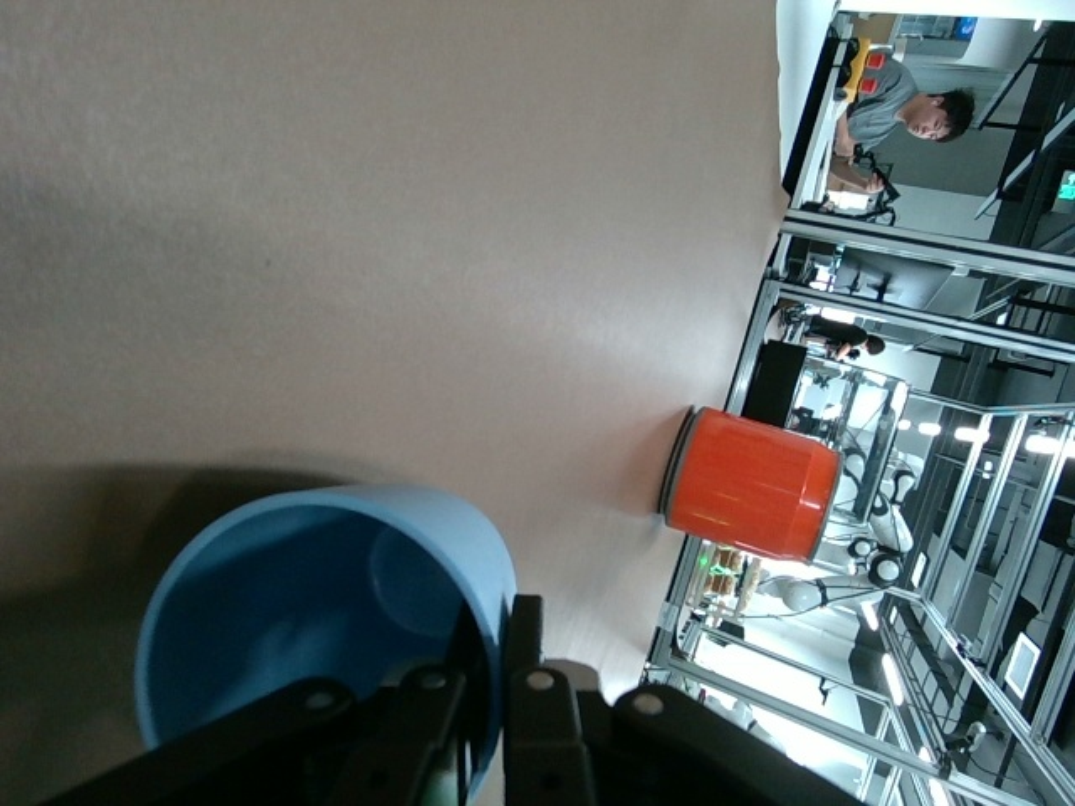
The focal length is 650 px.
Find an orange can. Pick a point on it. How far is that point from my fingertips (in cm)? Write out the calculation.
Where the fingertips would meet: pixel (501, 656), depth ≈ 16.4 cm
Orange can: pixel (751, 484), depth ≈ 82.3 cm
Forward = object depth - fingertip depth = 82.3 - 16.4 = 65.9 cm
Right of the fingertips ≈ 27.5 cm
Down from the fingertips ≈ 3.2 cm
Straight-line distance = √(forward² + right² + down²) = √(65.9² + 27.5² + 3.2²) = 71.5 cm
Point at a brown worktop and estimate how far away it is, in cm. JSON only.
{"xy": [387, 235], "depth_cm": 19.6}
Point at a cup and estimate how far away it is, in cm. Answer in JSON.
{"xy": [328, 630], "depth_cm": 19.7}
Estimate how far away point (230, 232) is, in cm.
14.5
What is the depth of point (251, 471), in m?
0.170
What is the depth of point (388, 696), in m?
0.122
